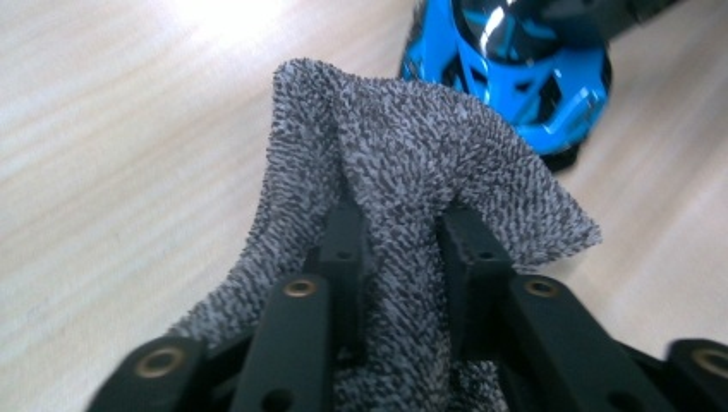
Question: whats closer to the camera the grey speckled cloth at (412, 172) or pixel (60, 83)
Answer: grey speckled cloth at (412, 172)

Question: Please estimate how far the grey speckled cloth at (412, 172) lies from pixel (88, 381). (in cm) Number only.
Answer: 10.7

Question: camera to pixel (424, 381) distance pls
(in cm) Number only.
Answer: 7.5

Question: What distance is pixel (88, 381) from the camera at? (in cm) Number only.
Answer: 10.4

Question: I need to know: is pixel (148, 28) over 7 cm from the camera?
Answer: yes

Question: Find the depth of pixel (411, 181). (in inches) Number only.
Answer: 3.3

